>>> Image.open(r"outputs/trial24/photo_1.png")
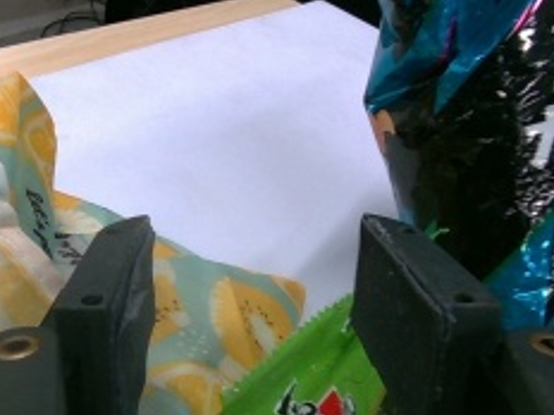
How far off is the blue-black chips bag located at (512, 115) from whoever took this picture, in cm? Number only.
20

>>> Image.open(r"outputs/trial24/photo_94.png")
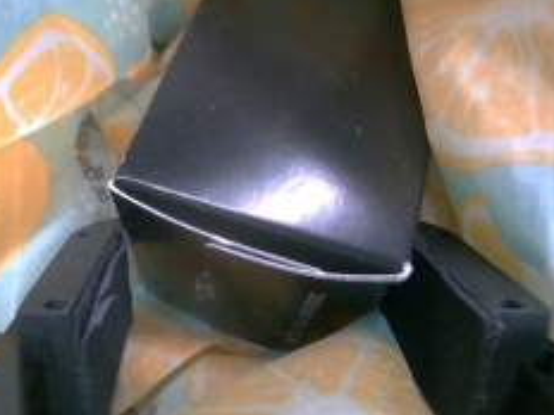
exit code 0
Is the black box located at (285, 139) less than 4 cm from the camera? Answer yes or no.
No

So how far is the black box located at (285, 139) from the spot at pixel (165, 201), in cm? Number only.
2

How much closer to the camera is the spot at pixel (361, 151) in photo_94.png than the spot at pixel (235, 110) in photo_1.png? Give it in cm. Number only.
29

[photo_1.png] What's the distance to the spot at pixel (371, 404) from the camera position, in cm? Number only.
16

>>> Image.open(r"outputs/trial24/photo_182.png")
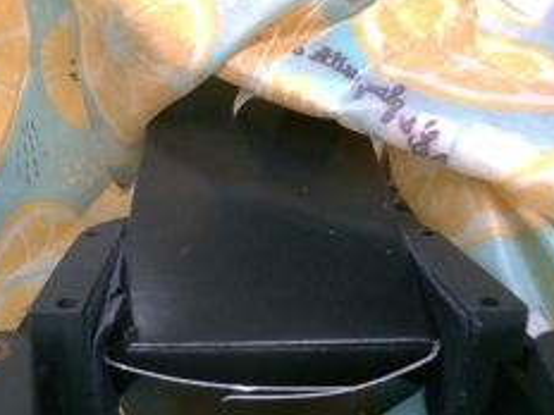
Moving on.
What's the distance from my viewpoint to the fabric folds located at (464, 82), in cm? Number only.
11

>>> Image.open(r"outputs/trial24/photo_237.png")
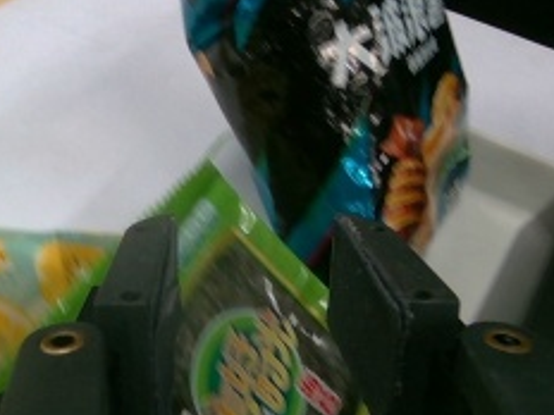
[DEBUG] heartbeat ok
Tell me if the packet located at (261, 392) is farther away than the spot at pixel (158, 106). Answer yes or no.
No

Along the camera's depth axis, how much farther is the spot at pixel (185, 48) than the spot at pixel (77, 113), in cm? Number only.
7

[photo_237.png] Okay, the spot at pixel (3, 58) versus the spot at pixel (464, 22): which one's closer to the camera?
spot at pixel (3, 58)

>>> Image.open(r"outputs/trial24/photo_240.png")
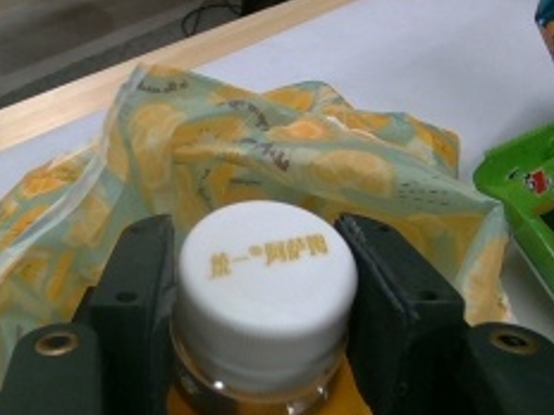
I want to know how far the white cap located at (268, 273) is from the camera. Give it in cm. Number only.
9

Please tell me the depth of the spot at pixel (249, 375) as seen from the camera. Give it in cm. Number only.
8

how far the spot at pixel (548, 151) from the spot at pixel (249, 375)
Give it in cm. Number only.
26

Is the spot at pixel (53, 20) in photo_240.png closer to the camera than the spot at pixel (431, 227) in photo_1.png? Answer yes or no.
No

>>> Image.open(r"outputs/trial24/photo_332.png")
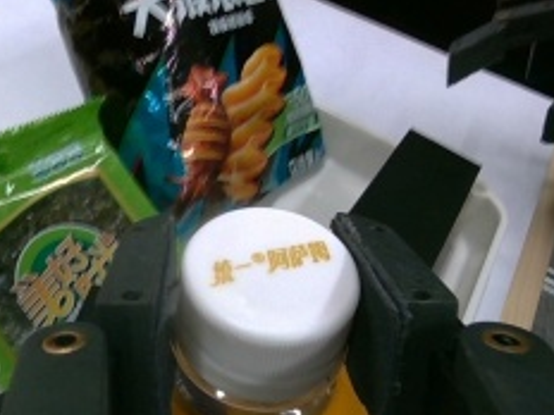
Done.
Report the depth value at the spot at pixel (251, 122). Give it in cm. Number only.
29

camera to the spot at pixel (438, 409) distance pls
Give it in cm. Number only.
8

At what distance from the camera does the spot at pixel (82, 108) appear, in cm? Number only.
25

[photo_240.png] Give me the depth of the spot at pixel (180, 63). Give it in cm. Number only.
46

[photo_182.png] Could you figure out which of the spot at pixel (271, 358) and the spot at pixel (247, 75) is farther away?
spot at pixel (247, 75)

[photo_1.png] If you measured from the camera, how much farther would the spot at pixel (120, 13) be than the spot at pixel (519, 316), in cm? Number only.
120

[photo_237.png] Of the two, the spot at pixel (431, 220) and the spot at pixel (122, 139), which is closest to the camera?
spot at pixel (431, 220)

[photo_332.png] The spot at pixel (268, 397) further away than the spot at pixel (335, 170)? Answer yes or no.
No

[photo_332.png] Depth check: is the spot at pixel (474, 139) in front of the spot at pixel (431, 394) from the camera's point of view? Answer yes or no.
No

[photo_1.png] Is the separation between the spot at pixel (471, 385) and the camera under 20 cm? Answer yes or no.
Yes

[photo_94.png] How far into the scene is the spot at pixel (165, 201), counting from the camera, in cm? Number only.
8

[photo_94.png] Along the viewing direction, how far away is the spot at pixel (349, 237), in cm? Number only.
9

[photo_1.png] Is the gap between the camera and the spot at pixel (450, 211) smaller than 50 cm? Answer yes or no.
Yes

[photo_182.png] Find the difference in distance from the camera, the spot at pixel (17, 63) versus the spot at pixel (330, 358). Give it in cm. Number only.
8

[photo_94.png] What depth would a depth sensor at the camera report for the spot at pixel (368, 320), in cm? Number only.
9

